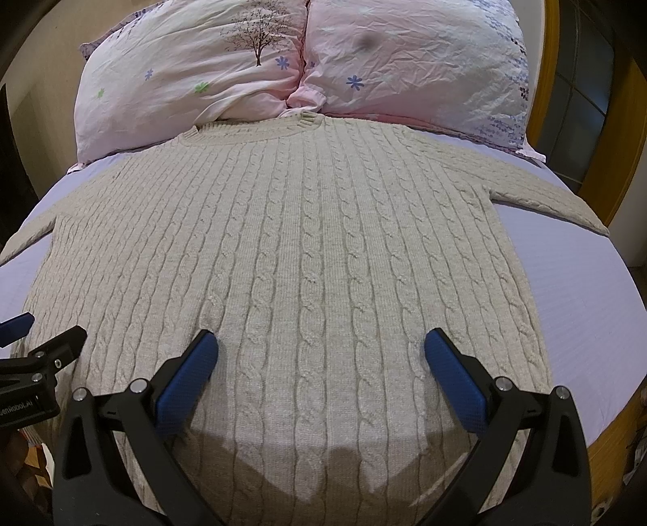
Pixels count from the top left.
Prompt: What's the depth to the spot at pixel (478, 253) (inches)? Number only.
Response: 5.4

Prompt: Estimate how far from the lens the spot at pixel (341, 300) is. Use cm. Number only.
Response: 12.0

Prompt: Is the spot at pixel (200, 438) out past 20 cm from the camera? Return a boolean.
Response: False

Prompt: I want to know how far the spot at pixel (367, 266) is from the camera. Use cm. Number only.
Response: 13.4

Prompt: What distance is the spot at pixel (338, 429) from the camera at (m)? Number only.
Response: 0.081

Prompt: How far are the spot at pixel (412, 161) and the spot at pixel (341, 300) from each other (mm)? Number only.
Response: 173

